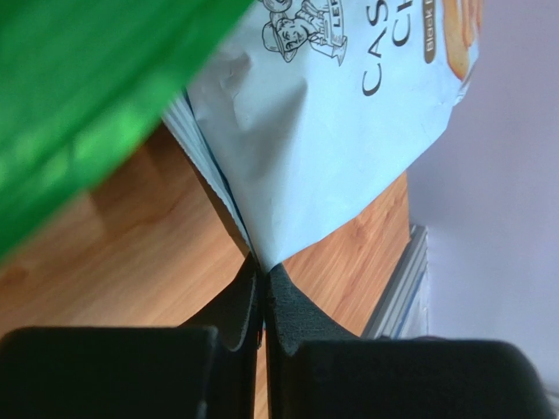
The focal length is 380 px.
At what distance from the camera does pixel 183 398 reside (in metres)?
0.030

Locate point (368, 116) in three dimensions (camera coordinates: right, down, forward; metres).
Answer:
(0.029, -0.030, 0.124)

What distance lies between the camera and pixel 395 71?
128mm

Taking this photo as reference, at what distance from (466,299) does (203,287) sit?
550 mm

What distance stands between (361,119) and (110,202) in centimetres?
9.3

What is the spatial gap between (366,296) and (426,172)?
0.205 metres

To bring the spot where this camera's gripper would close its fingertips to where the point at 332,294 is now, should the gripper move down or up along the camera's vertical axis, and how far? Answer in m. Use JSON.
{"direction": "down", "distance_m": 0.051}

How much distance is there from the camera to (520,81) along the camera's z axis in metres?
0.405

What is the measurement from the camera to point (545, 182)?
0.453 meters

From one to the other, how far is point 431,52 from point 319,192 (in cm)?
7.0

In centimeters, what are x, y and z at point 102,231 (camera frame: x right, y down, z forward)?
(-6.4, 0.8, 13.4)

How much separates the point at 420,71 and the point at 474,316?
1.949ft

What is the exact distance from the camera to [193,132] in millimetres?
104

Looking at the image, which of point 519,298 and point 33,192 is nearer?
point 33,192

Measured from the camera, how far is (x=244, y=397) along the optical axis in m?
0.055

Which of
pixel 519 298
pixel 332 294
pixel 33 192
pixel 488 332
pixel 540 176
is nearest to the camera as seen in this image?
pixel 33 192

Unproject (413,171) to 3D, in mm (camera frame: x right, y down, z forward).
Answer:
(180, -51, 515)

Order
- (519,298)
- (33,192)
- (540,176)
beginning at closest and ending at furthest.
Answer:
(33,192) < (540,176) < (519,298)

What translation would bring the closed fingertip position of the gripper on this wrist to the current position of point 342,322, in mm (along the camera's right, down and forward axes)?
(63, 83, 196)

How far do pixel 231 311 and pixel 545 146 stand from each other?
47.0 centimetres

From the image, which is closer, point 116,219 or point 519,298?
point 116,219

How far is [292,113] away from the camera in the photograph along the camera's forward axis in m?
0.104

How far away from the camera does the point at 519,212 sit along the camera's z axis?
48.7 cm

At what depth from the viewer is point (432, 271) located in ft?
1.985

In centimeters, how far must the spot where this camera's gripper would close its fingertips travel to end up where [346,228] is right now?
19.1

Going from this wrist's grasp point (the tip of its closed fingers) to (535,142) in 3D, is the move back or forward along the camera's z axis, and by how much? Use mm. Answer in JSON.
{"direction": "forward", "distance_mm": 283}

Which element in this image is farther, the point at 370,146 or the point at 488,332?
the point at 488,332
